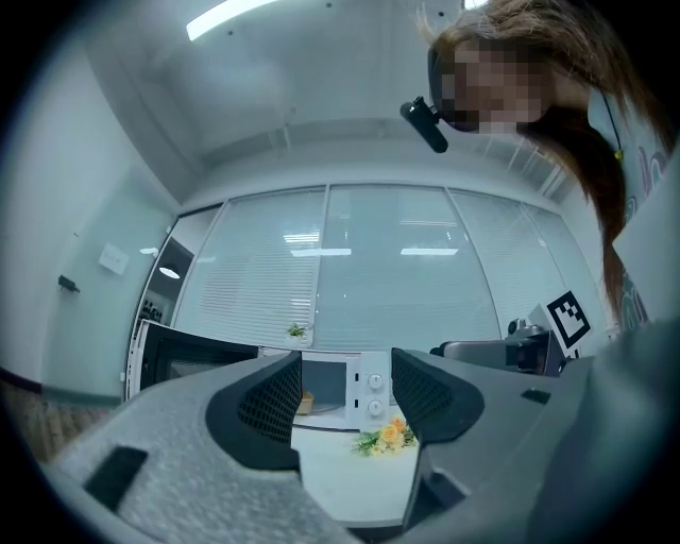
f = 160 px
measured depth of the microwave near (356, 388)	41 centimetres.
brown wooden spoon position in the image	Not in frame.
